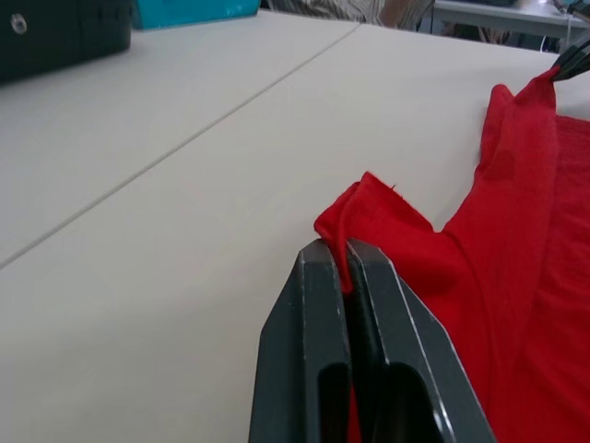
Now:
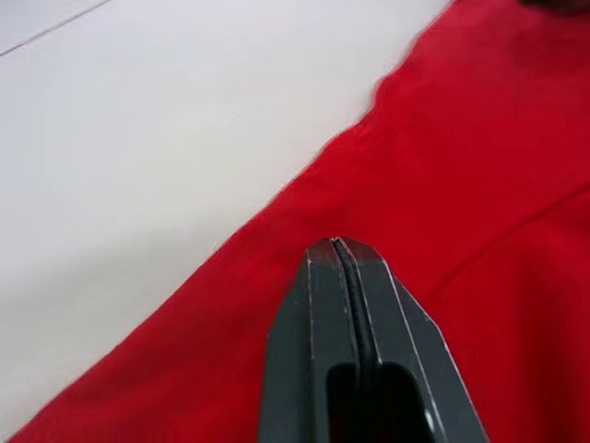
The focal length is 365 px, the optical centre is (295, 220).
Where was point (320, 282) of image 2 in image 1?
on the gripper
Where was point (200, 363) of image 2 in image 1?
out of view
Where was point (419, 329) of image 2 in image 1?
on the gripper
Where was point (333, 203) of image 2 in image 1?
hidden
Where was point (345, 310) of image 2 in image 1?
on the gripper
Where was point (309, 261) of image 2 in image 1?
on the gripper
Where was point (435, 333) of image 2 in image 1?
on the gripper
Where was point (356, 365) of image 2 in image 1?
on the gripper
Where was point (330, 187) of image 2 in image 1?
hidden
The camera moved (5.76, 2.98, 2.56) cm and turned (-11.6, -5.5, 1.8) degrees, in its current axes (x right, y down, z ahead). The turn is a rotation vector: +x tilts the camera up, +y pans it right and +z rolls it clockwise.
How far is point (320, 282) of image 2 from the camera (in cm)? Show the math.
In image 1: it moves with the camera, so can't triangulate
Depth ≈ 6.8 cm
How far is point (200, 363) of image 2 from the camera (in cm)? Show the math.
In image 1: out of view, so can't triangulate
Depth ≈ 8.8 cm
